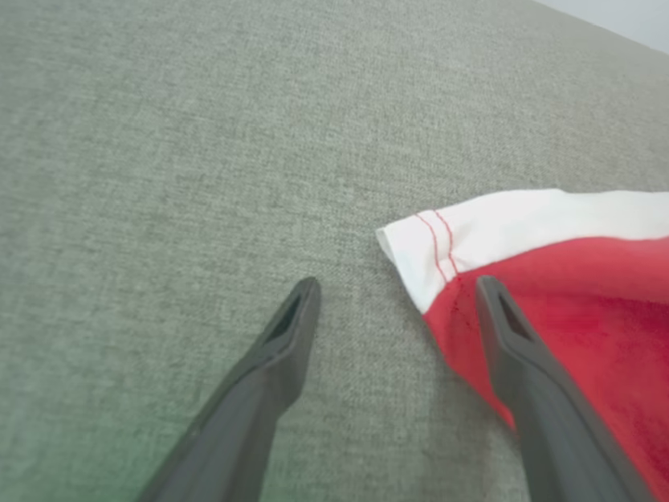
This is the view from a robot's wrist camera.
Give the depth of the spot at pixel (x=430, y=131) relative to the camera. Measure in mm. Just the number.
149

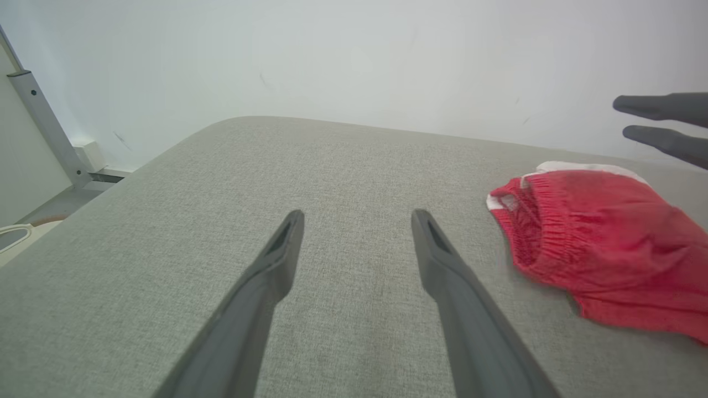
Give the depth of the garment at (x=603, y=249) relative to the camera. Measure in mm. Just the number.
169

